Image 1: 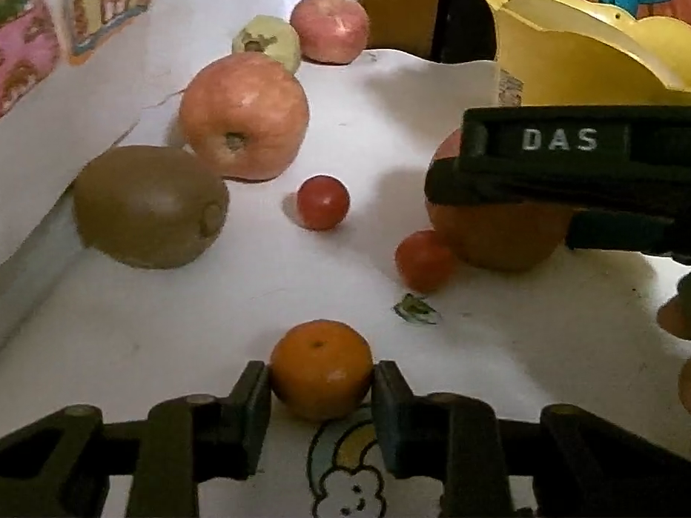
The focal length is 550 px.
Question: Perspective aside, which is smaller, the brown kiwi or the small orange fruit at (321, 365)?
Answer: The small orange fruit

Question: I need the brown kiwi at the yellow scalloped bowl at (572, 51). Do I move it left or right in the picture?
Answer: Right

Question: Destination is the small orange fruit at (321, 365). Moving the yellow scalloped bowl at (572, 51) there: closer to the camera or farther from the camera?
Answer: Closer

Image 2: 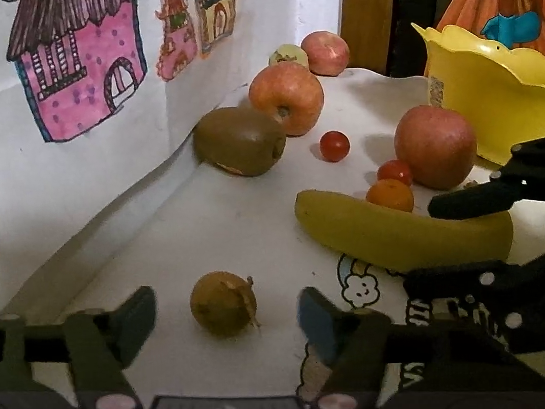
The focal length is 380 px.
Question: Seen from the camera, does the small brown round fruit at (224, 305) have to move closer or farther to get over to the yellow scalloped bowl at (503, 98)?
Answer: Farther

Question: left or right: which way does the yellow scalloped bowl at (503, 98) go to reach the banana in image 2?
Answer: Left

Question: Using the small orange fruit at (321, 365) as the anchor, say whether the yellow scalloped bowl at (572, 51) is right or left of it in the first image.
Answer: Right

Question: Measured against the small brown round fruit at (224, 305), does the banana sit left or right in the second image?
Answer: Right

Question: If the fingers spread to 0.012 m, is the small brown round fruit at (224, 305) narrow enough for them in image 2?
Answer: No

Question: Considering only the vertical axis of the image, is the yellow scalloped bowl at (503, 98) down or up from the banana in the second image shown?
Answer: Up

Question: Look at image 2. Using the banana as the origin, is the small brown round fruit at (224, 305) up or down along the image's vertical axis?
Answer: Down

